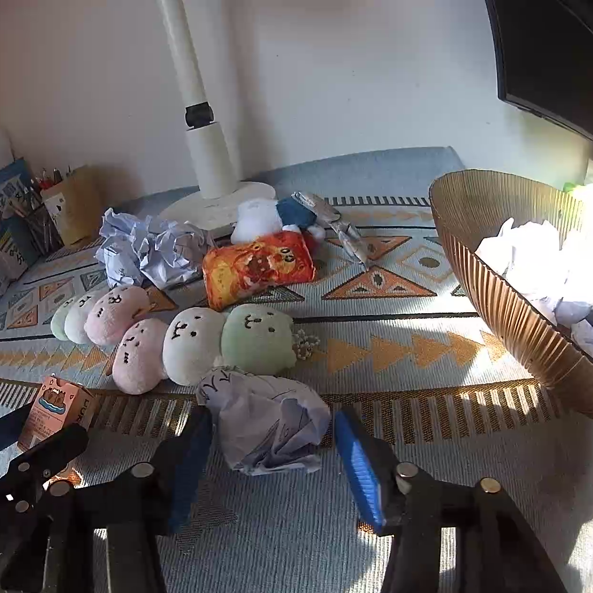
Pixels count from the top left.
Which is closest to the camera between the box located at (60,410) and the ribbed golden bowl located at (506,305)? The ribbed golden bowl.
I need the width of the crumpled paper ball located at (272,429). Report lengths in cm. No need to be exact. Approximately 5 cm.
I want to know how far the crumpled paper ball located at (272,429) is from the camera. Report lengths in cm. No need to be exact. Approximately 11 cm.
